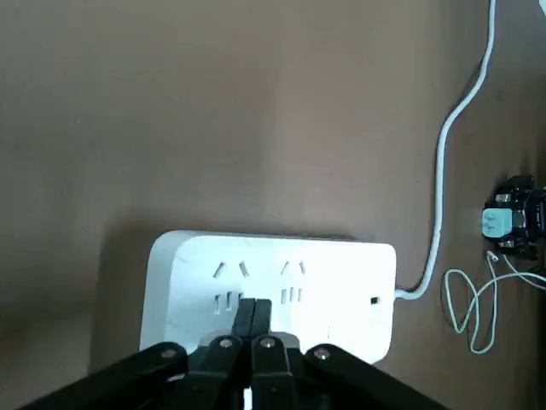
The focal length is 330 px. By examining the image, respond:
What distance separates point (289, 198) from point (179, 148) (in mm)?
81

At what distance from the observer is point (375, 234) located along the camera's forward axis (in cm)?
28.8

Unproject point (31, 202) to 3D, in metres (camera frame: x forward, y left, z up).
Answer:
(0.127, 0.094, 0.003)

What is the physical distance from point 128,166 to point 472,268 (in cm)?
46.0

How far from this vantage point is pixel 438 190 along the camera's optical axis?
36.5cm

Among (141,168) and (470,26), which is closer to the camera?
(141,168)

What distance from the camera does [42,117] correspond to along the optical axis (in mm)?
129

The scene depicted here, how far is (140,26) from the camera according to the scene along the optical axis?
15.3 centimetres

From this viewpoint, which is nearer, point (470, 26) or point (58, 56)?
point (58, 56)

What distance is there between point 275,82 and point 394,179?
0.518 feet

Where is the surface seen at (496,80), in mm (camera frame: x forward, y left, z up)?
(518, -351, 204)

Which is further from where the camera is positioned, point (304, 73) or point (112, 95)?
point (304, 73)

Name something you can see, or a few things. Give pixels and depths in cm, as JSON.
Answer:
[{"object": "power strip", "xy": [273, 285], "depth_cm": 17.1}]

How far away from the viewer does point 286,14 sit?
0.707ft

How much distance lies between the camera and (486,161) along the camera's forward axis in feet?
1.592

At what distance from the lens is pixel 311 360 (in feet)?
0.335

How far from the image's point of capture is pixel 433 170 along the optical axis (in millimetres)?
366

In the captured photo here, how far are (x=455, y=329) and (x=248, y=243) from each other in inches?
14.64
